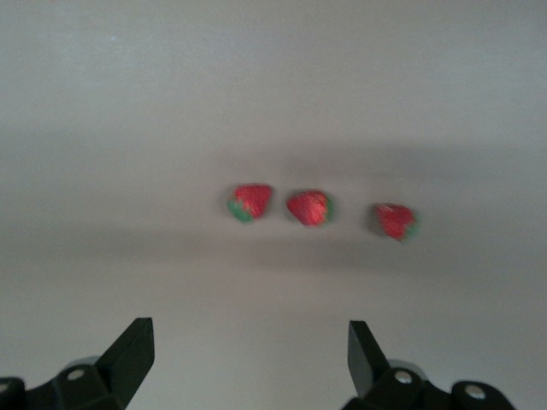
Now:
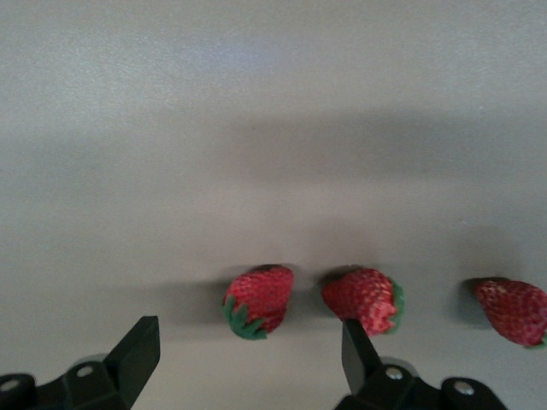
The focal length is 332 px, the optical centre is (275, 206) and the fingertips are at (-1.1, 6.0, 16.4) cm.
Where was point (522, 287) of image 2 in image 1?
[400, 207]
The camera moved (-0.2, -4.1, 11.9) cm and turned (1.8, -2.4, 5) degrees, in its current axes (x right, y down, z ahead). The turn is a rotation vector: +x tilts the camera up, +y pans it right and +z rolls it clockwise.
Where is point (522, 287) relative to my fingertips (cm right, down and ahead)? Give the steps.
In image 1: (400, 207)
Lens distortion: small
Corrected for the turn = (400, 207) rotated by (-1.8, 2.4, -5) degrees = (416, 206)
Disparity in x = 416 − 522 = -106 px
Pixels from centre = 416 − 275 = 141 px
Depth = (focal length × move right − pixels from centre × move ahead) / disparity = (332 × (-0.2) − 141 × 11.9) / (-106) = (-66.4 − 1677.9) / (-106) = -1744.3 / (-106) = 16.5 cm
Right of the camera = (x − centre x) × depth / focal length = (522 − 275) × 16.5 / 332 = 12.3 cm
Down from the camera = (y − centre y) × depth / focal length = (287 − 206) × 16.5 / 332 = 4.0 cm
Offset = (right, down, depth) − fingertips = (12.3, 4.0, 16.5) − (-1.1, 6.0, 16.4) = (13.4, -2.0, 0.1) cm
Between the fingers? no
